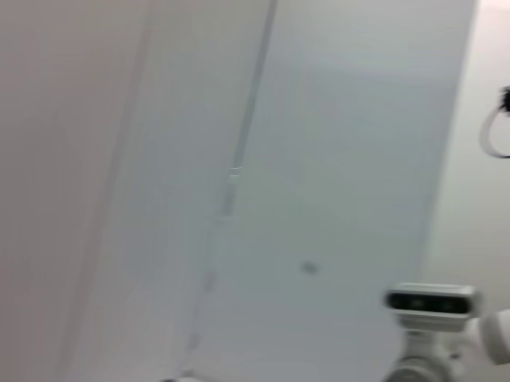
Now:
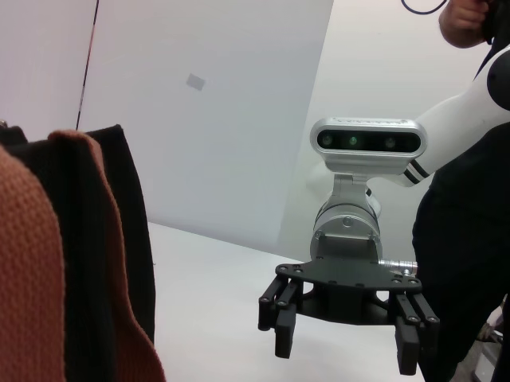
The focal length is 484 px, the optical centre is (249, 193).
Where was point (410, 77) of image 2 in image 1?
out of view
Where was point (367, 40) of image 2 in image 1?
[471, 193]
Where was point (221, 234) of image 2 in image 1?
out of view
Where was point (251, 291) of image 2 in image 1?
out of view
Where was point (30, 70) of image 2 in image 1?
[182, 268]
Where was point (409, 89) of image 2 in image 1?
out of view
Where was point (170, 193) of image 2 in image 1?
[294, 370]
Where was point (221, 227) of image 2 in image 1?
out of view
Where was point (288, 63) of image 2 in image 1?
[402, 249]
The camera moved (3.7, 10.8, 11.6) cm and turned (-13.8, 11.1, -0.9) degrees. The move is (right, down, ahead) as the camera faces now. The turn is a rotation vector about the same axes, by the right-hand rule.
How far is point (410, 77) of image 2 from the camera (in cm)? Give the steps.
Match in image 1: out of view, so can't triangulate
Depth by eye ≈ 164.0 cm
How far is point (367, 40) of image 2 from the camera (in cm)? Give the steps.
Match in image 1: (471, 193)
Lens distortion: small
Without the rotation = (471, 193) rotated by (13.8, -11.1, 0.9) degrees = (371, 80)
Disparity in y = 80 − 40 = 40 px
Pixels from centre = 80 − 193 = -113 px
Depth = (focal length × move down − pixels from centre × move ahead) ÷ disparity = (484 × 10.8 − (-113) × 11.6) ÷ 40 = (5227.2 − (-1310.8)) ÷ 40 = 6538 ÷ 40 = 163.4 cm
